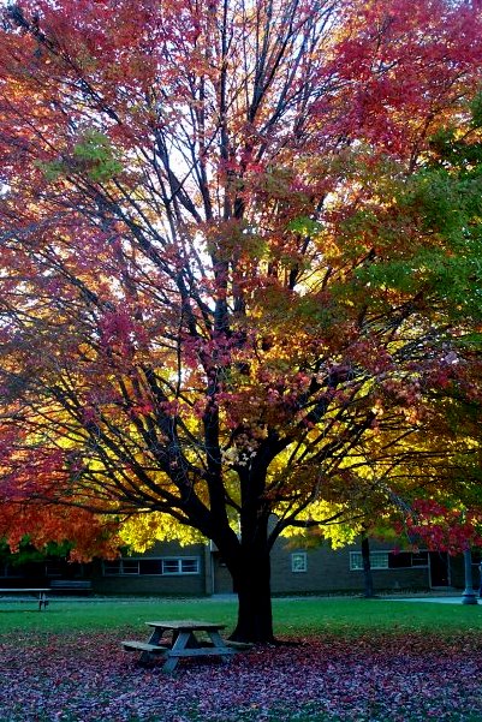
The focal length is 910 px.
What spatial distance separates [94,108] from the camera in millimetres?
13438

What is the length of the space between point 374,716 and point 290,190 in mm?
6474

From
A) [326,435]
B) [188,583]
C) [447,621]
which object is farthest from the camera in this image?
[188,583]

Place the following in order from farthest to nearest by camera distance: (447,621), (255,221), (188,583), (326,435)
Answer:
1. (188,583)
2. (447,621)
3. (326,435)
4. (255,221)

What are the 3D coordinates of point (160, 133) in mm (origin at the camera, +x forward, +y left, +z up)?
(13898, 1232, 3476)

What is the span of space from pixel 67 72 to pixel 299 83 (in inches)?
149

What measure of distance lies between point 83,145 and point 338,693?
755 centimetres

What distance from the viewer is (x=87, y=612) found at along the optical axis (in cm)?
3042

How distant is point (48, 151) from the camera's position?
1327 centimetres

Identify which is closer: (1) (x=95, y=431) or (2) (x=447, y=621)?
(1) (x=95, y=431)

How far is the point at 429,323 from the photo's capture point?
13086 millimetres

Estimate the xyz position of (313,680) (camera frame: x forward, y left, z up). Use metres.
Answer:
(11.92, -0.95, -4.20)

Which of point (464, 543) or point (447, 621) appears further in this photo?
point (447, 621)

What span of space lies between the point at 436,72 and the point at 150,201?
4.84 m

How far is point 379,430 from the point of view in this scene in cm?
1529

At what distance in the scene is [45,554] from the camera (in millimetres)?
42188

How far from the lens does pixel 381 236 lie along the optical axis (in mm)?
11375

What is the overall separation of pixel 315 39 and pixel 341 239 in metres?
4.71

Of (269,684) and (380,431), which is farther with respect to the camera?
(380,431)

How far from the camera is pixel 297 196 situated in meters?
11.9

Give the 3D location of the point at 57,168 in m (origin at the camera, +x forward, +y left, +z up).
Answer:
(12.12, 2.45, 2.57)

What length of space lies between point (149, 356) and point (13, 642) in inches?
346

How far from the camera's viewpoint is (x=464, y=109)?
44.0ft
